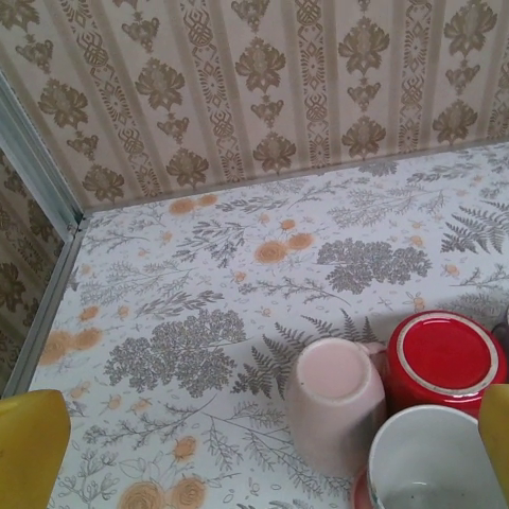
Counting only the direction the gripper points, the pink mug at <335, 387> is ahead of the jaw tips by 0.143m.
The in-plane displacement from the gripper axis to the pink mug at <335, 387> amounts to 0.046m right and 0.131m down.
